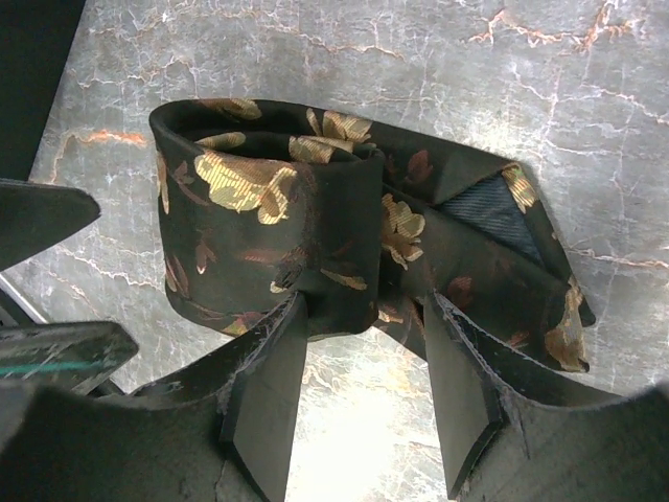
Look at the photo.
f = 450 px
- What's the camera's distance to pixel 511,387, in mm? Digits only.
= 72
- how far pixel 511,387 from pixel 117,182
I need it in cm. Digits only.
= 26.1
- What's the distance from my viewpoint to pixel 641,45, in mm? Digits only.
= 122
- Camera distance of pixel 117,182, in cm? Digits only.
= 27.3
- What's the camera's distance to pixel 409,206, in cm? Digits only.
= 15.9
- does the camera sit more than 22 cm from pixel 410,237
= No.
